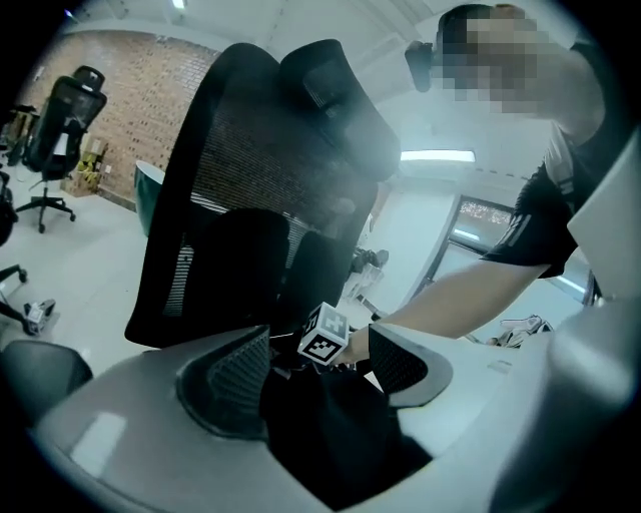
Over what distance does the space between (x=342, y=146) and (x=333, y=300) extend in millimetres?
407

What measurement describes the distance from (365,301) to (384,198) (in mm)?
2195

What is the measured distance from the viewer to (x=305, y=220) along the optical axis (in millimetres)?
303

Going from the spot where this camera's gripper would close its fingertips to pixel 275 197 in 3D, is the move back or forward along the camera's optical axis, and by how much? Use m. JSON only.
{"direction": "forward", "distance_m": 0.135}

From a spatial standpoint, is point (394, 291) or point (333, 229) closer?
point (333, 229)

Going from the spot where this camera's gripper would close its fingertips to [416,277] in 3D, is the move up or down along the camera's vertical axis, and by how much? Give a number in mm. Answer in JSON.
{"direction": "down", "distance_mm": 316}

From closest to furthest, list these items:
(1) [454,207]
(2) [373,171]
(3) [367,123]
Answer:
(3) [367,123], (2) [373,171], (1) [454,207]

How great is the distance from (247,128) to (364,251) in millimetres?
2439

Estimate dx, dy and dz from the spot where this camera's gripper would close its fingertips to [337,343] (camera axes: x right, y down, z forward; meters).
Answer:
(0.018, 0.094, 0.120)

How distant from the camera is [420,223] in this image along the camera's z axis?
93.85 inches

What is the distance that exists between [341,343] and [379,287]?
269.9 centimetres

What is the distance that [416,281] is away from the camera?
2214mm

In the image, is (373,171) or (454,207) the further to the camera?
(454,207)

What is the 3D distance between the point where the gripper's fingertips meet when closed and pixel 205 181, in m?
0.23

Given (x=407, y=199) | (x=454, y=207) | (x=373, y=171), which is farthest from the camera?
(x=407, y=199)

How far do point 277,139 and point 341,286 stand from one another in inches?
15.40

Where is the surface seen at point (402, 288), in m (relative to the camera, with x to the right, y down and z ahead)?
(1.356, 0.569, 2.341)

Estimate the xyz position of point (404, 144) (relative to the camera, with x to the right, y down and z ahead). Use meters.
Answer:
(1.431, -1.902, 2.094)

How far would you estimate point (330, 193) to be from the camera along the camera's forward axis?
0.33m

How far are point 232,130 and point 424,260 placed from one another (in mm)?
2719

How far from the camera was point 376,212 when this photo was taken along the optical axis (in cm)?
310.3

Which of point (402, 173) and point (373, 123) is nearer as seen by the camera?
point (373, 123)

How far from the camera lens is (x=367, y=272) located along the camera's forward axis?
2430 millimetres

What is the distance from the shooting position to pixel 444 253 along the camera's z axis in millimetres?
2227

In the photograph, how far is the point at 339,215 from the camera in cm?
36.7

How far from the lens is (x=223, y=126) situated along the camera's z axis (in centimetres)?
15.5

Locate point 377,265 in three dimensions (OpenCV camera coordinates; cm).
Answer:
(93.8, 18.1, 246.4)
